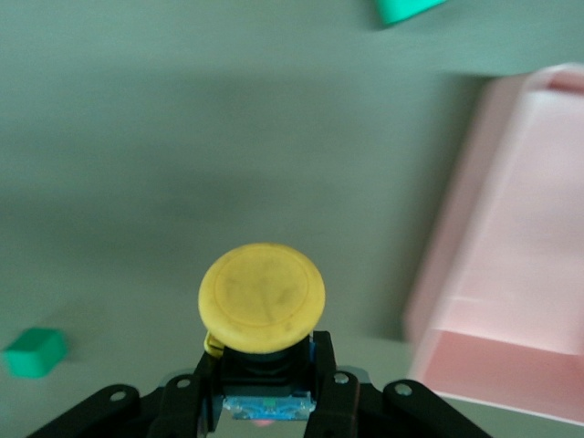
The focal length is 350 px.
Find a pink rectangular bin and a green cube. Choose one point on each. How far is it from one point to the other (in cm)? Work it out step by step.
Pink rectangular bin: at (495, 310), depth ≈ 43.4 cm
Green cube: at (31, 356), depth ≈ 50.3 cm
Difference in the image plane ≈ 63.3 cm
Depth difference = 50.3 − 43.4 = 6.9 cm
Distance = √(difference in the image plane² + depth difference²) = √(63.3² + 6.9²) = 63.7 cm
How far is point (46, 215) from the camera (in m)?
0.468
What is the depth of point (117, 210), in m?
0.451
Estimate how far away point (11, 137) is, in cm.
42.9
